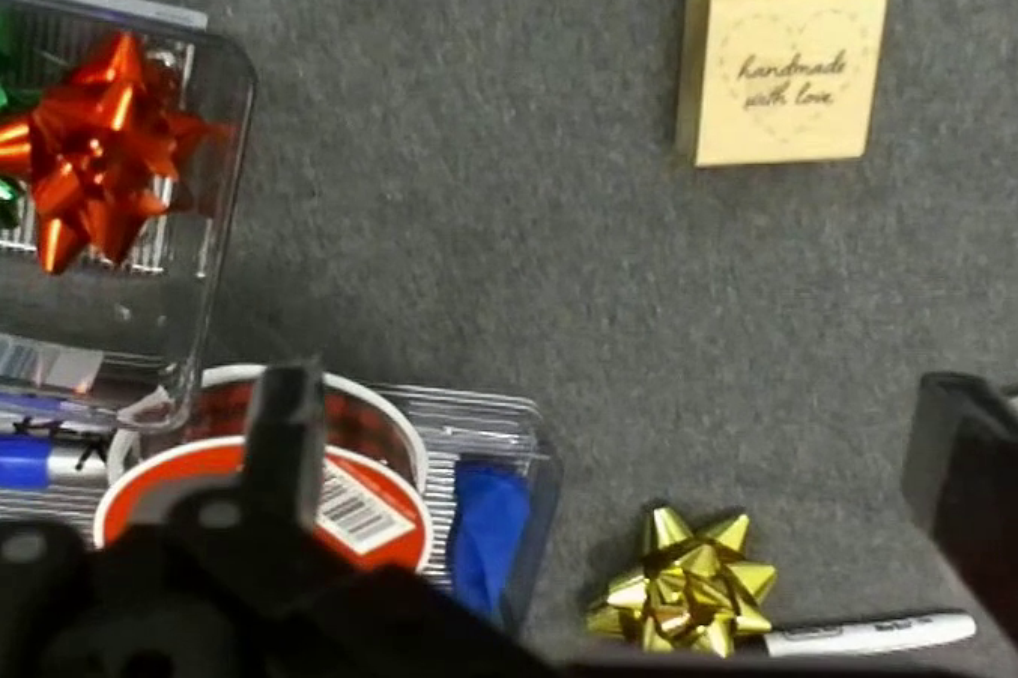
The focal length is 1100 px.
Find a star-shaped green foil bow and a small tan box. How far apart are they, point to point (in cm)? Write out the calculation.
Star-shaped green foil bow: at (678, 605), depth ≈ 40.1 cm
Small tan box: at (785, 33), depth ≈ 31.0 cm
Gap in the image plane ≈ 18.6 cm
Depth gap = 40.1 − 31.0 = 9.1 cm
Distance = √(gap in the image plane² + depth gap²) = √(18.6² + 9.1²) = 20.7 cm
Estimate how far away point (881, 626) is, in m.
0.429
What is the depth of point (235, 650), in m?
0.110
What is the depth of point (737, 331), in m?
0.375
